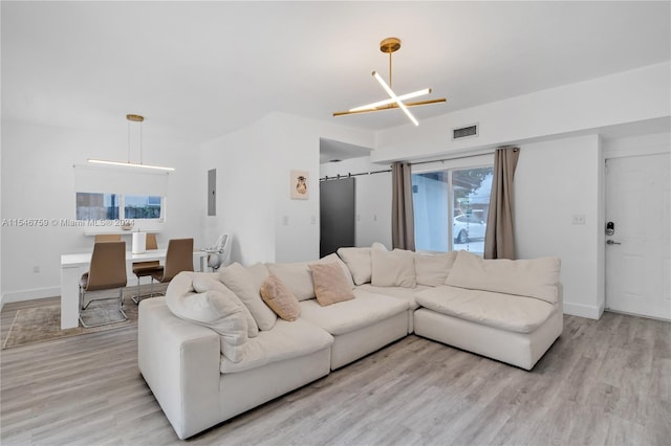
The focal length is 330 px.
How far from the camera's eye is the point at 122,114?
4.49 meters

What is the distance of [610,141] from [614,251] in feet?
4.52

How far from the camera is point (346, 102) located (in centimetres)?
410

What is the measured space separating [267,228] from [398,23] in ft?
9.61

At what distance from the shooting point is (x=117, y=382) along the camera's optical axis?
7.98 ft

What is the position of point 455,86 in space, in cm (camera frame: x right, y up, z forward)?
(134, 153, 365)

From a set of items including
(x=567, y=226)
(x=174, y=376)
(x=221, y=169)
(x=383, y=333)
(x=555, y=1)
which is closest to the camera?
(x=174, y=376)

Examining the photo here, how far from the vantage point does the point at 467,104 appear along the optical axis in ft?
14.0

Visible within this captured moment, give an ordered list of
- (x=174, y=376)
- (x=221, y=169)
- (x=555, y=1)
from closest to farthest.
(x=174, y=376) → (x=555, y=1) → (x=221, y=169)

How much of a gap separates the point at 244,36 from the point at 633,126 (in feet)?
13.0

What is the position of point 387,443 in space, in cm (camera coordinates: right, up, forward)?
(28, -120, 178)

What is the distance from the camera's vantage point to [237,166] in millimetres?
5258

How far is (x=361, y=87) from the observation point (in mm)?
3646

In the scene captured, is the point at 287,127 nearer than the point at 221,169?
Yes

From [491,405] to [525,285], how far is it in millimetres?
1479

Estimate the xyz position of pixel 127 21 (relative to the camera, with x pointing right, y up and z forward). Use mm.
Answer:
(-1509, 1464, 2373)

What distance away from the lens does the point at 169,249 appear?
13.8 ft

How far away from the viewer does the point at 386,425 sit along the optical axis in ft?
6.33

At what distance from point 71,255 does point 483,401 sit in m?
4.77

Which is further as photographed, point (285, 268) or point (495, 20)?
point (285, 268)

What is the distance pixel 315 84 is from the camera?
139 inches

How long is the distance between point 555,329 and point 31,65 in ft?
17.8

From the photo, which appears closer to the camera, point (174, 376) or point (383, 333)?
point (174, 376)
